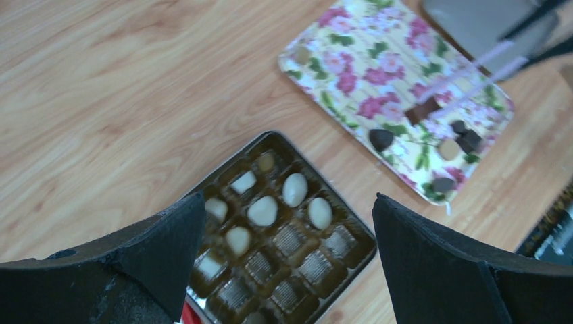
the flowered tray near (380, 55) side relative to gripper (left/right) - right
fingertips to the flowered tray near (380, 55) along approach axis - 30.9 cm
